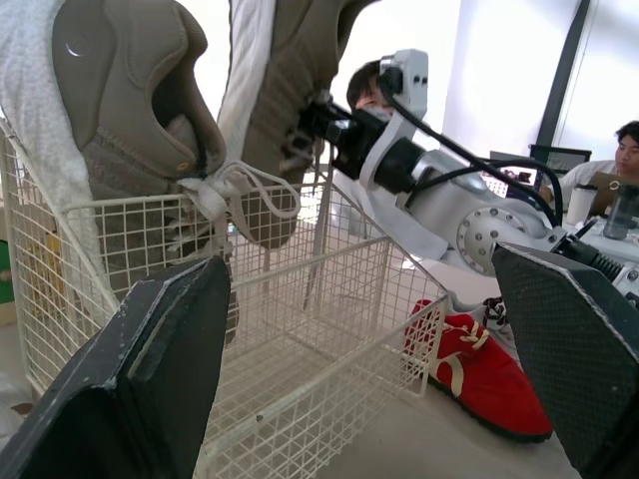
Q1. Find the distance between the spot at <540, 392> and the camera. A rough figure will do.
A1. I'd estimate 8 centimeters.

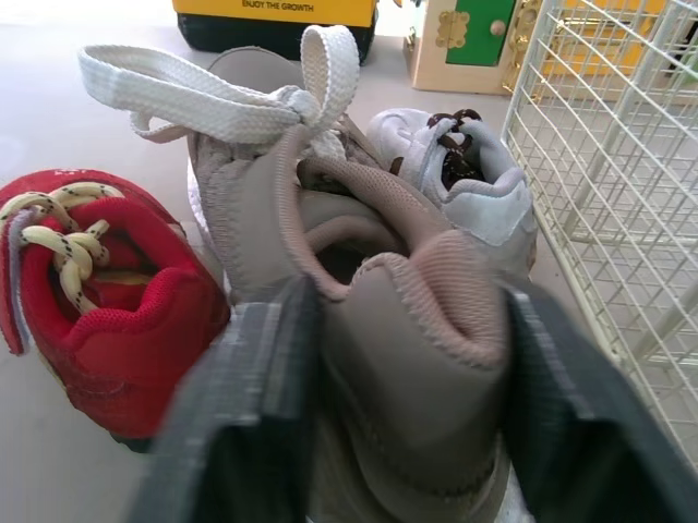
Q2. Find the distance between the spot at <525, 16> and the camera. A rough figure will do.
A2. I'd estimate 35 centimeters.

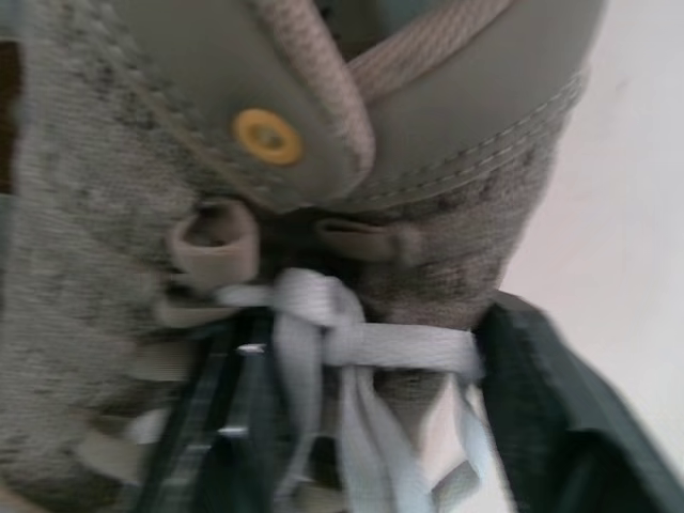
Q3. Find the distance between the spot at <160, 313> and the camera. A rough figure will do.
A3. I'd estimate 7 centimeters.

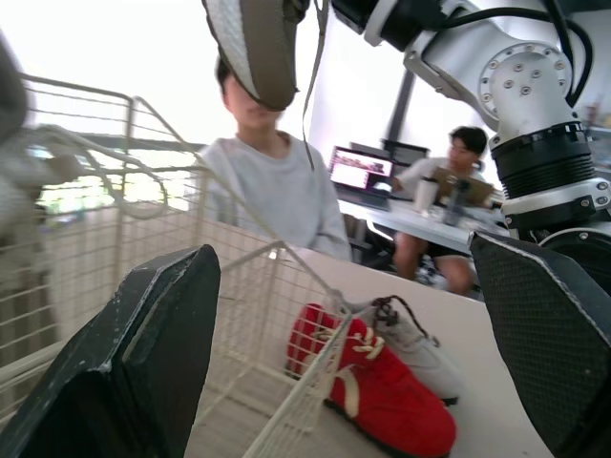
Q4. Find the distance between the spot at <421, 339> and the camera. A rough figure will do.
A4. I'd estimate 38 centimeters.

